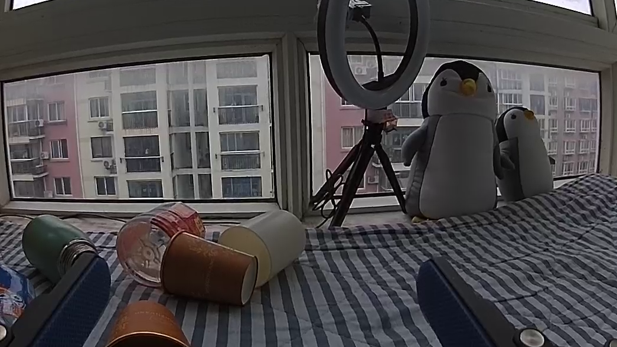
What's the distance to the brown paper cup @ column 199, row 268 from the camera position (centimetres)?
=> 34.4 centimetres
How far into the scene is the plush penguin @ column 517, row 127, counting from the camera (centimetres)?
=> 59.8 centimetres
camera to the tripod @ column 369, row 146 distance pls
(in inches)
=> 23.0 inches
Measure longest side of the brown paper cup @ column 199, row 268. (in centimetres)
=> 9.8 centimetres
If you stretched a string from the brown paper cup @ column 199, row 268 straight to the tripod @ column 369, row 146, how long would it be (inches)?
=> 14.3 inches
